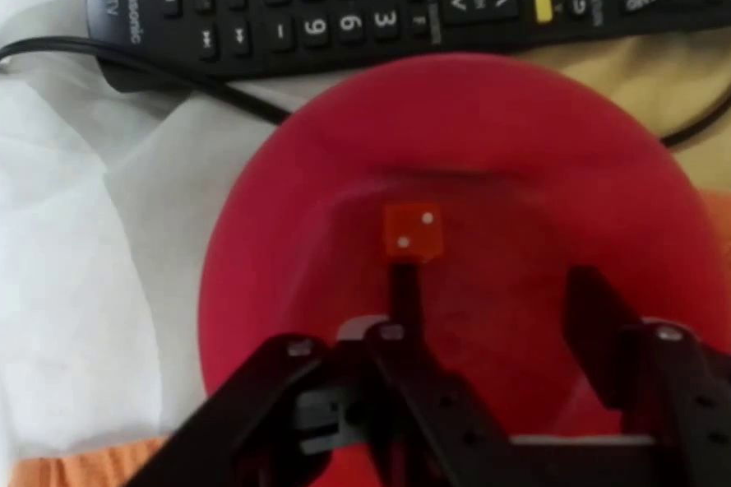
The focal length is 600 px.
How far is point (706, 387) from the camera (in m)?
0.100
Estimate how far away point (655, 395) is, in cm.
9.9
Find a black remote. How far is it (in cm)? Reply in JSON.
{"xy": [341, 16], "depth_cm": 18.1}
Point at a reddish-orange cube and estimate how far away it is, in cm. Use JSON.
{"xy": [413, 229], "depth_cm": 17.0}
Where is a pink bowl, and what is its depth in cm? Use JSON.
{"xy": [464, 108], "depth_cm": 16.2}
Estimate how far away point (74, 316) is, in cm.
17.2
